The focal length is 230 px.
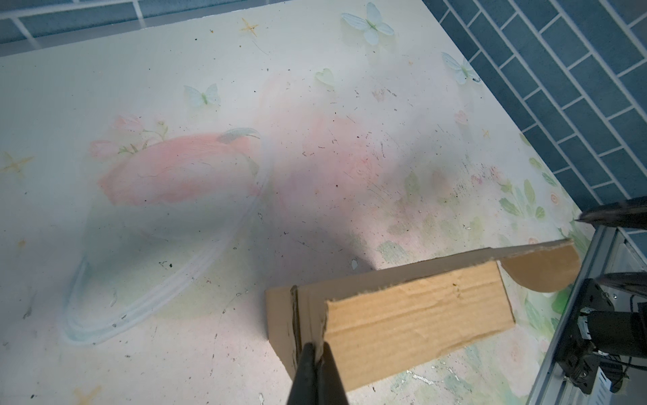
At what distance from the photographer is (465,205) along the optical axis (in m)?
0.403

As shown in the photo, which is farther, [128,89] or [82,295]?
[128,89]

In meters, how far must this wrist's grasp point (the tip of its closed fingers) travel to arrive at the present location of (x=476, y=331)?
0.120

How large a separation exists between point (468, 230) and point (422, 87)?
0.277 m

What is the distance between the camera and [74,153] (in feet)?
0.792

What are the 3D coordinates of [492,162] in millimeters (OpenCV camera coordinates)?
(363, -112, 462)

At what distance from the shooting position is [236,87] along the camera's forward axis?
0.324 meters

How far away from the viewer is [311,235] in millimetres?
298

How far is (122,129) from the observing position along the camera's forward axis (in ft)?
0.860

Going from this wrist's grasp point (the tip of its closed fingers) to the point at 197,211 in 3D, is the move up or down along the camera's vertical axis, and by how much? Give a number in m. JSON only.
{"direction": "up", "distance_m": 0.061}

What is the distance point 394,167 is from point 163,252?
34.1 centimetres

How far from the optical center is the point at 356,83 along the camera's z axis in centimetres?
40.1

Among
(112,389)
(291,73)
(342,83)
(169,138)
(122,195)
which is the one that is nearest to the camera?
(112,389)

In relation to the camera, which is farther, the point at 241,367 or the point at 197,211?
the point at 197,211

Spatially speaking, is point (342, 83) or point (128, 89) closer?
point (128, 89)

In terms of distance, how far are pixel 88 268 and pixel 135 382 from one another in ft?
0.363

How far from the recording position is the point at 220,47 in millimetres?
334

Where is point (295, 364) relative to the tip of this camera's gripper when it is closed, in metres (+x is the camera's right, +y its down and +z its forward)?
(-0.010, 0.022, 0.031)

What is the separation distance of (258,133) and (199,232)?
0.147 m

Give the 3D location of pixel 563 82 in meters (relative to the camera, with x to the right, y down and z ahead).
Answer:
(0.540, -0.281, 0.494)

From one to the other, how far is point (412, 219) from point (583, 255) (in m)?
0.430

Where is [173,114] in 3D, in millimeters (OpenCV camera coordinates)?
(-178, -125, 285)

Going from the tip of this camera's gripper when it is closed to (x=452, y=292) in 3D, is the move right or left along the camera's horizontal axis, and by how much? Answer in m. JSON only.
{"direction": "right", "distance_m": 0.089}

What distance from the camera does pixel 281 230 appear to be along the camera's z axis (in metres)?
0.287

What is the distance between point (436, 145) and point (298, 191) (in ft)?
0.949

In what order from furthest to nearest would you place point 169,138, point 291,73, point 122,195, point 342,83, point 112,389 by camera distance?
point 342,83 > point 291,73 > point 169,138 > point 122,195 > point 112,389

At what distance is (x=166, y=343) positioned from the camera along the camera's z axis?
0.222 metres
